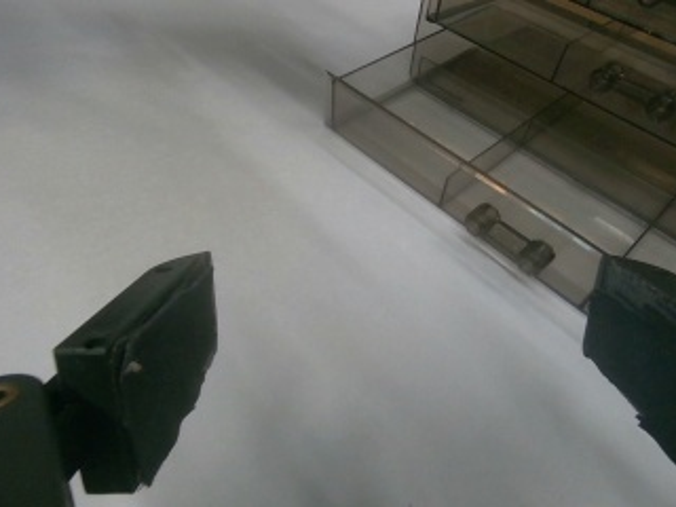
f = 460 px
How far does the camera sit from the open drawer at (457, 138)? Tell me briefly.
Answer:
Roughly 24.0 cm from the viewpoint.
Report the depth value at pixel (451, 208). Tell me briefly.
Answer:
About 20.1 cm.
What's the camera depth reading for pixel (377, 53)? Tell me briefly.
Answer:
Roughly 29.3 cm.
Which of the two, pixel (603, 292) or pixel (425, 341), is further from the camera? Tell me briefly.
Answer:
Farther: pixel (425, 341)
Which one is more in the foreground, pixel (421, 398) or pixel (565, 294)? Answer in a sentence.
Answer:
The closer one is pixel (421, 398).
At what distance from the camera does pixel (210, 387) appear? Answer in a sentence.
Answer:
I'd estimate 14.9 cm.
